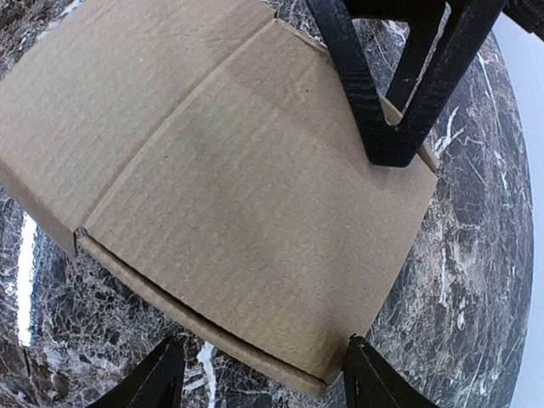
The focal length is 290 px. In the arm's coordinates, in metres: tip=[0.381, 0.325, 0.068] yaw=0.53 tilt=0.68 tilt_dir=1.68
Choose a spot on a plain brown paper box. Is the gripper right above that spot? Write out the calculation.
Plain brown paper box: pixel (180, 129)
Going straight down, the gripper lands at: (265, 352)
Offset right in the image ≈ -0.031 m
Offset up in the image ≈ 0.072 m
Image right, in the arm's axes = (cos(yaw), sin(yaw)) = (cos(0.53), sin(0.53)) = (0.863, 0.506)
Image up, in the arm's axes = (-sin(yaw), cos(yaw)) = (-0.506, 0.863)
Move = offset right × image right + offset up × image up = -0.031 × (0.863, 0.506) + 0.072 × (-0.506, 0.863) = (-0.063, 0.046) m
Goal = tip + move = (0.381, 0.325) + (-0.063, 0.046) = (0.318, 0.371) m
Length of the move = √((-0.063)² + 0.046²) = 0.078 m
Lined up (within 0.02 m)? 0.078 ≥ 0.02, so no
